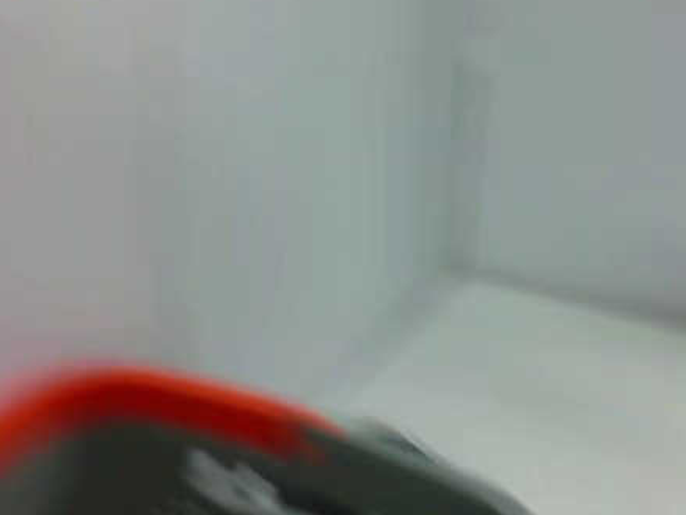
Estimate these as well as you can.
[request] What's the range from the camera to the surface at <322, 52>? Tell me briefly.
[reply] About 558 mm.
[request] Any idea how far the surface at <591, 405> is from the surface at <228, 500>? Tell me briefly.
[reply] Straight line: 372 mm.
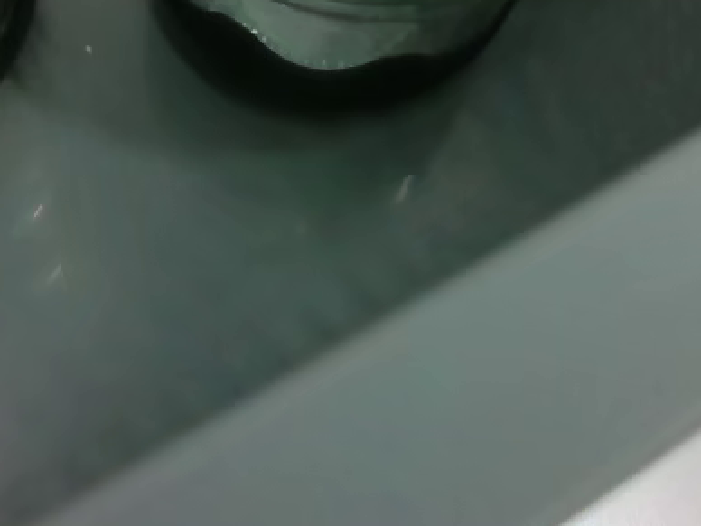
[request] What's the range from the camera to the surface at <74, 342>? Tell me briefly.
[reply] About 203 mm.
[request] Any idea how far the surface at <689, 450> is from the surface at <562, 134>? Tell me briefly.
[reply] Straight line: 68 mm.
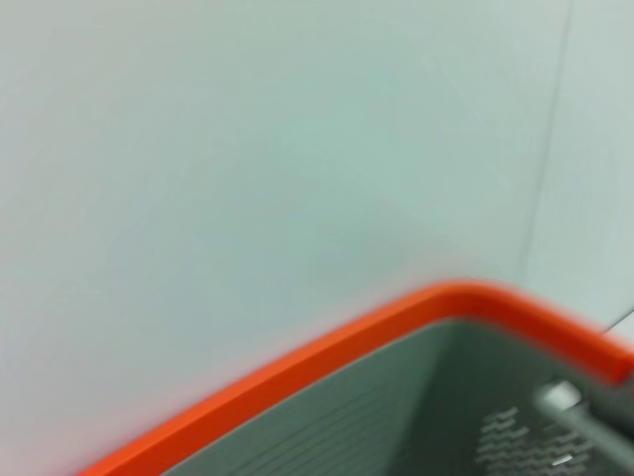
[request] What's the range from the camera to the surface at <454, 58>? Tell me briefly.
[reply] About 321 mm.
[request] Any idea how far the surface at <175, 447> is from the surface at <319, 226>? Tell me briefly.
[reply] Straight line: 131 mm.
